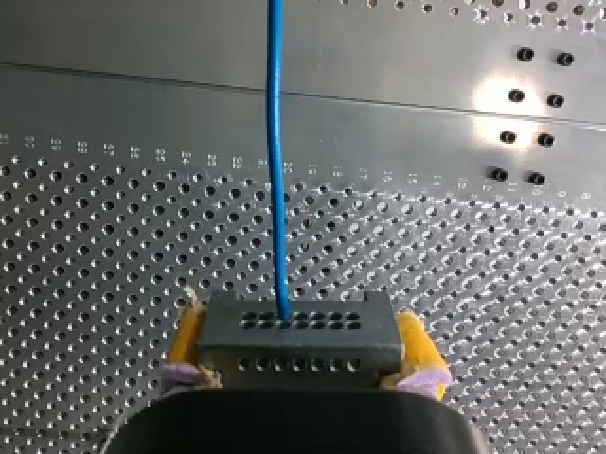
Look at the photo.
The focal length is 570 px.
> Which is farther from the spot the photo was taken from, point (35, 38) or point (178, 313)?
point (178, 313)
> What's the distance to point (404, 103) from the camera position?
44 centimetres
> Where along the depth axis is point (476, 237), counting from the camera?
47 centimetres
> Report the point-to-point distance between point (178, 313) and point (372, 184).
20 centimetres
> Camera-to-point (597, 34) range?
43 centimetres
